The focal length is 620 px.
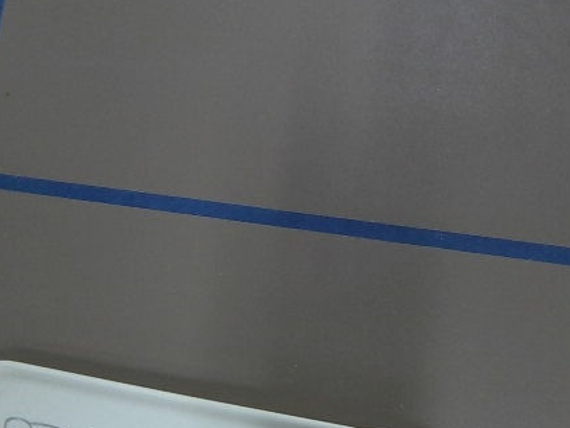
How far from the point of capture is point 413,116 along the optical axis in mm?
368

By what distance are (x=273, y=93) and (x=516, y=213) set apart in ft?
0.533

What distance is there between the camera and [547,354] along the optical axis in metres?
0.335

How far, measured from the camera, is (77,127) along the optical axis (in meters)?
0.411

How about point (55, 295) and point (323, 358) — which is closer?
point (323, 358)

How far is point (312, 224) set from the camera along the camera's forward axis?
1.220 ft

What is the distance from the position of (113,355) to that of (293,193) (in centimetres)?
15.0

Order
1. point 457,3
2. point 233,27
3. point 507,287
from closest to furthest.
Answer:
point 507,287
point 457,3
point 233,27

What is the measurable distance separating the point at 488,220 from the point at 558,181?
0.045m

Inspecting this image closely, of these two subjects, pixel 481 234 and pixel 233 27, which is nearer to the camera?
pixel 481 234

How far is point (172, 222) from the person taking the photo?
1.279ft

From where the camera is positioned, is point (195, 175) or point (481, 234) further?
point (195, 175)

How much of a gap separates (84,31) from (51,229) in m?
0.130

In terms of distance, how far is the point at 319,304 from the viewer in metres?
0.365

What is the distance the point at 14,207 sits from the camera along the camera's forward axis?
413 millimetres

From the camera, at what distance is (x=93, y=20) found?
16.47 inches

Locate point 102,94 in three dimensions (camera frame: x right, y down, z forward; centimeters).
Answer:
(-11.6, -7.6, 41.0)

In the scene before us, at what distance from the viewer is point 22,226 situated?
16.15 inches

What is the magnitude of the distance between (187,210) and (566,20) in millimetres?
251

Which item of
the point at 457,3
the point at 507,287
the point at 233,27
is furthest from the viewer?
the point at 233,27

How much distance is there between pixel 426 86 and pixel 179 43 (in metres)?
0.158

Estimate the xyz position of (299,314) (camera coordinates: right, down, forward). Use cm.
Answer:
(0.8, 6.0, 36.7)

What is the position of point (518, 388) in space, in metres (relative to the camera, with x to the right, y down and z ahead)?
(0.131, 0.098, 0.335)
